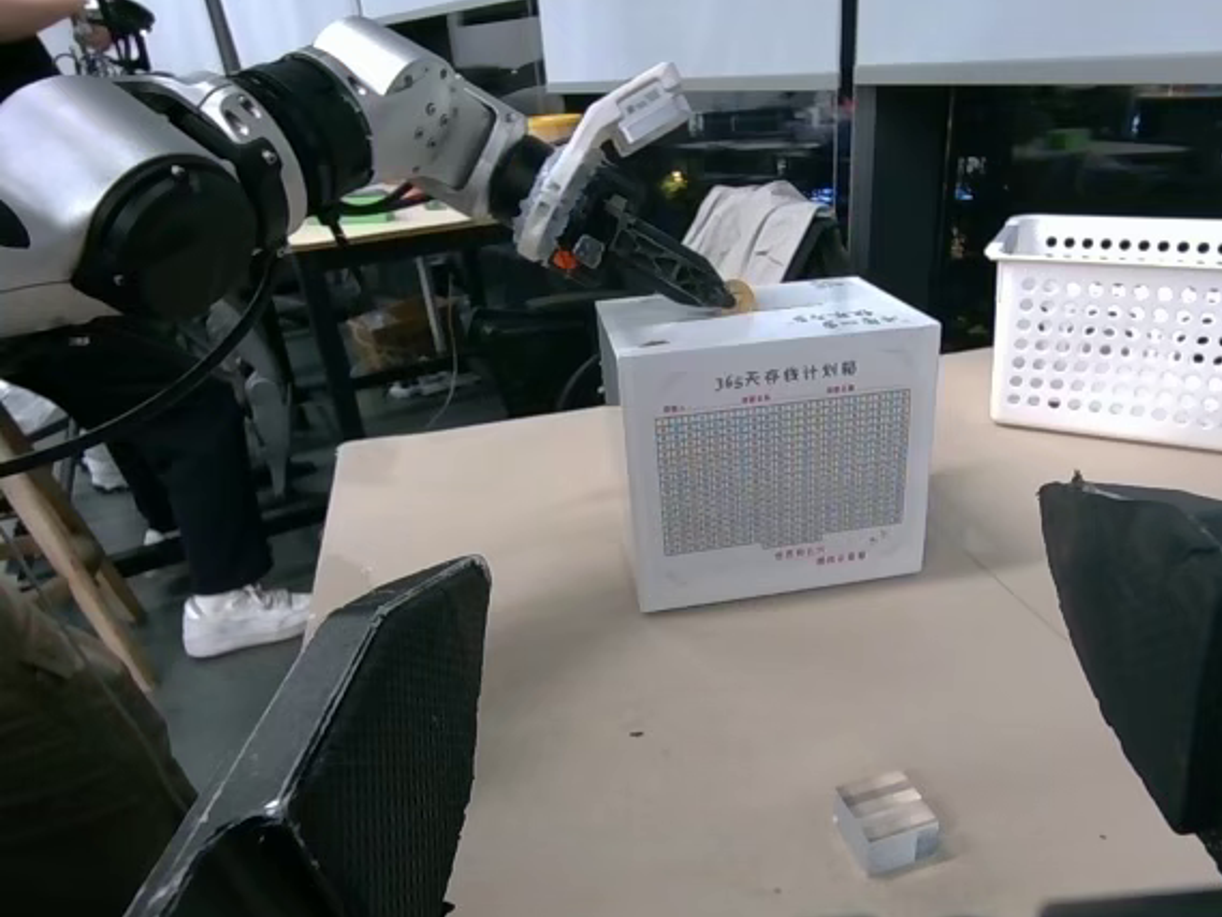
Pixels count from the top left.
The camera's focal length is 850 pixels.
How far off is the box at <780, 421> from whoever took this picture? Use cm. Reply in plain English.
The distance from the camera to the box at <780, 421> is 42 cm.
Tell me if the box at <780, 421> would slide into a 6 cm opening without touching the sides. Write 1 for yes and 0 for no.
0
